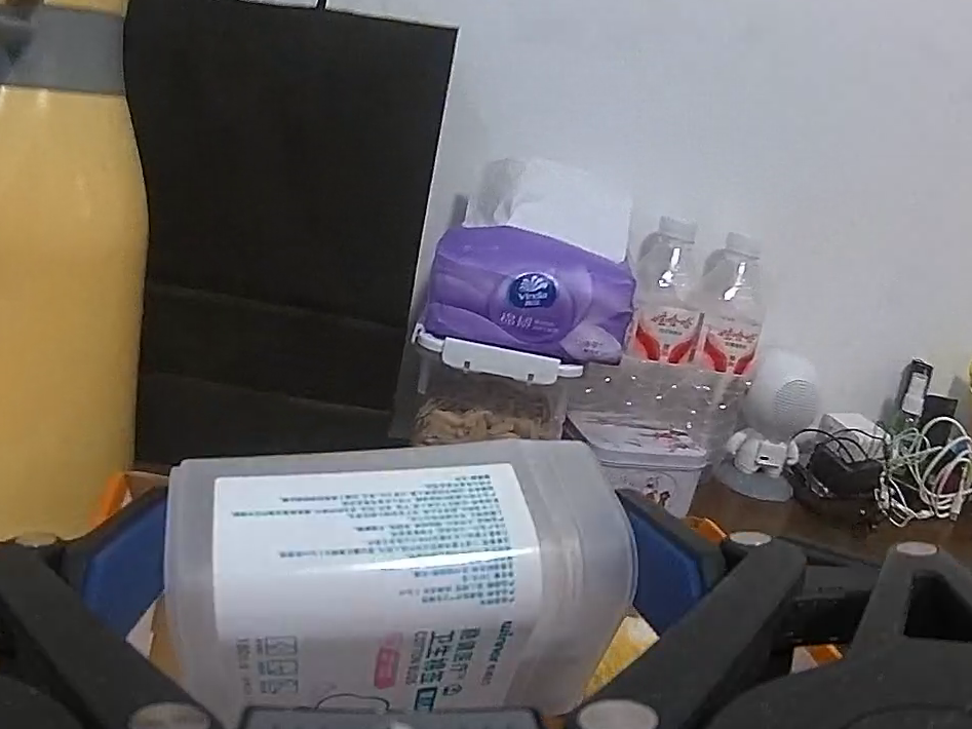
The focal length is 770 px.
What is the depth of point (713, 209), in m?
0.64
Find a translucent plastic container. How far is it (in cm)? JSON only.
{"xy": [318, 576], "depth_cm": 11.0}
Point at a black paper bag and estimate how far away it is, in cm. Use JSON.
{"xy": [284, 126], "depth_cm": 49.3}
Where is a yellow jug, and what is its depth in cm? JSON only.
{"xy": [28, 168], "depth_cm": 34.8}
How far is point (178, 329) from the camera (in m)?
0.52
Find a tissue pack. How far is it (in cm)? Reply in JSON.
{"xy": [517, 289], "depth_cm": 49.8}
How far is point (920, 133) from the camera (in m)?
0.64
